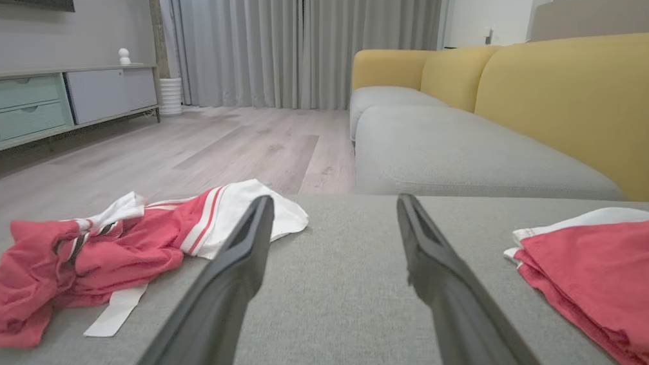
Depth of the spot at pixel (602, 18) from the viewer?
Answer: Estimated at 1156 mm.
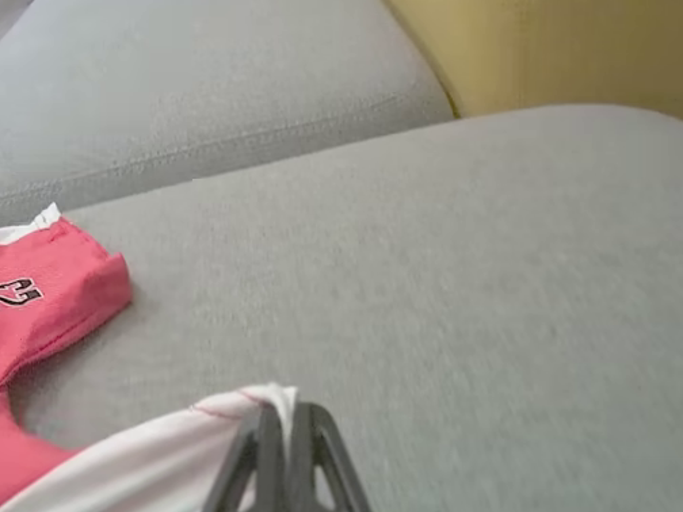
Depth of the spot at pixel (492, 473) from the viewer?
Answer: Estimated at 215 mm.
